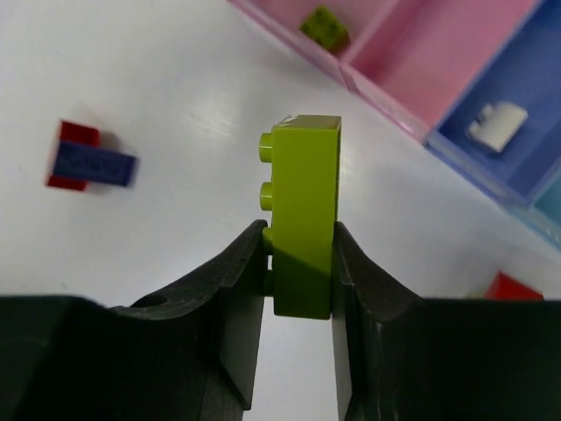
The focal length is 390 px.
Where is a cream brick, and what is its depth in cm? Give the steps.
Location: (498, 125)
Opposite edges: (482, 143), (513, 103)
Apparent size = sqrt((513 - 482)^2 + (143 - 103)^2) = 51 px
Physical size ≈ 3.4 cm
Depth = focal length * physical size / apparent size = 390 * 3.4 / 51 = 26.0 cm
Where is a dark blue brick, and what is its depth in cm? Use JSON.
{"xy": [85, 156], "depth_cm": 34.5}
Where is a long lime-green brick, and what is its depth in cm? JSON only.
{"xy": [308, 193], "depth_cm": 11.4}
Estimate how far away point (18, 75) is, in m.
0.40
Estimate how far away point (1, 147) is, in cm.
40.4
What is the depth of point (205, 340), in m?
0.06
